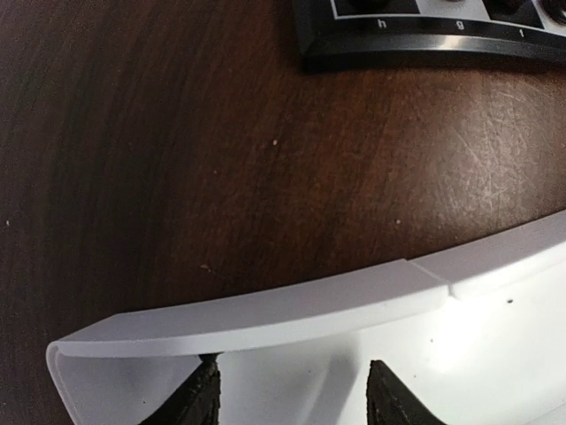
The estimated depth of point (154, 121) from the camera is 113 mm.
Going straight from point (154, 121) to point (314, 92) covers 68 mm.
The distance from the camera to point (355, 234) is 105 mm.
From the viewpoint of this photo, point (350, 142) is 105 mm away.
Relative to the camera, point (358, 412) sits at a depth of 103 mm.
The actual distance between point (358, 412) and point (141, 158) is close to 139 mm.
